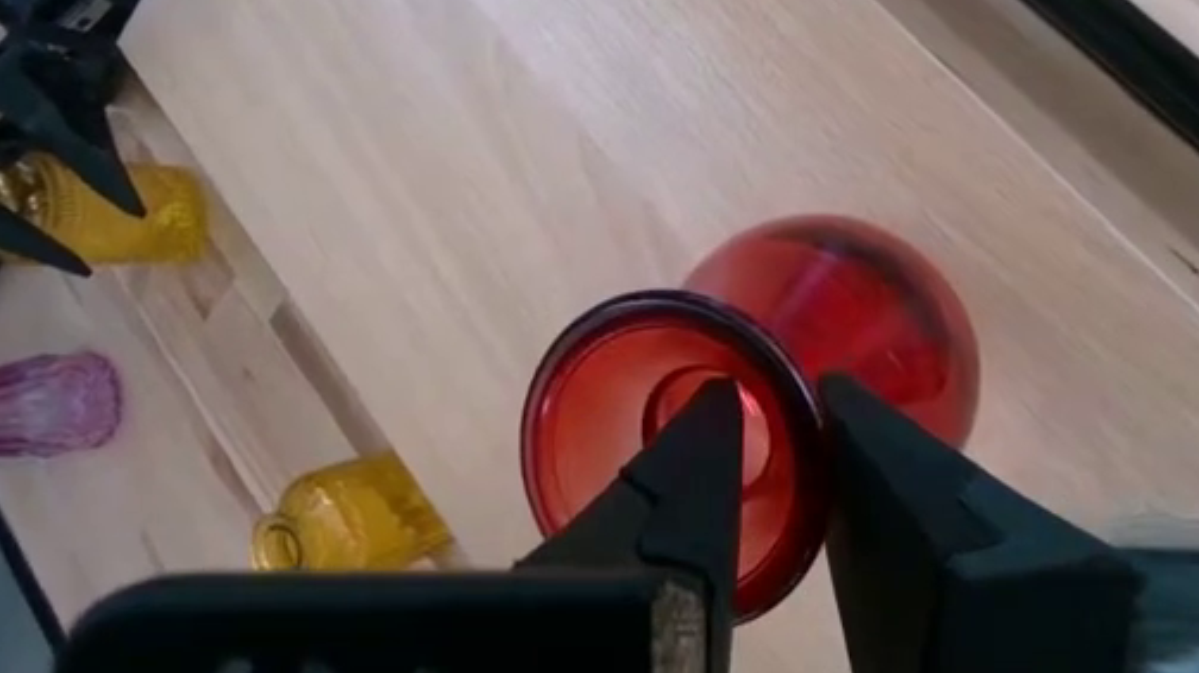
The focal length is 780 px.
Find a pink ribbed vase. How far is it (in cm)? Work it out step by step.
Location: (36, 407)
Opposite edges: (24, 360), (24, 455)
Size in pixels = 455 − 360 = 95 px
Real size ≈ 6.2 cm
Distance from the camera = focal length × real size / size in pixels = 780 × 6.2 / 95 = 50.9 cm
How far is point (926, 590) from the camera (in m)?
0.065
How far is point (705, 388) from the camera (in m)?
0.101
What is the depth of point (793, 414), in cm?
9.3
